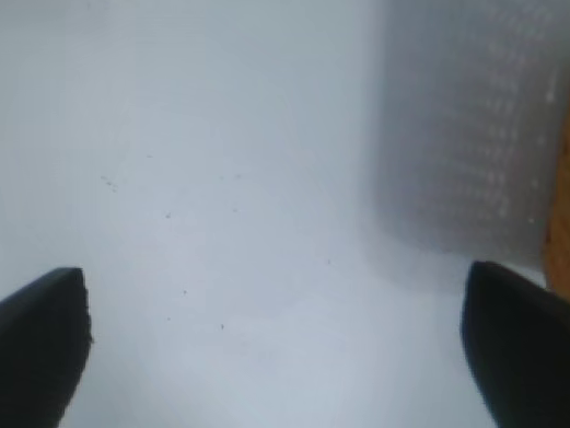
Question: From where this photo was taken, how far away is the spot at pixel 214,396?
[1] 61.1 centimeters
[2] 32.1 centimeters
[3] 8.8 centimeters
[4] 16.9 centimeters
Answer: [2]

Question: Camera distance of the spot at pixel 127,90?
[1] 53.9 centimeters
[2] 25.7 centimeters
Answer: [2]

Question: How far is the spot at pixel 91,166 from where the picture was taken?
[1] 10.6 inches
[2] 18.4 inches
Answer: [1]

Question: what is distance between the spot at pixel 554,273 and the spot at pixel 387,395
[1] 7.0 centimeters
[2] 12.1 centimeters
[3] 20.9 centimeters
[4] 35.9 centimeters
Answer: [2]

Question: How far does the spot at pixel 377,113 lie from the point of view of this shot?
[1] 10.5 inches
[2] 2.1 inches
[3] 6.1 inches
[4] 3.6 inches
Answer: [1]

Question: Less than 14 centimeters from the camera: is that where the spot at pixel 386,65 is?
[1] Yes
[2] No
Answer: [2]

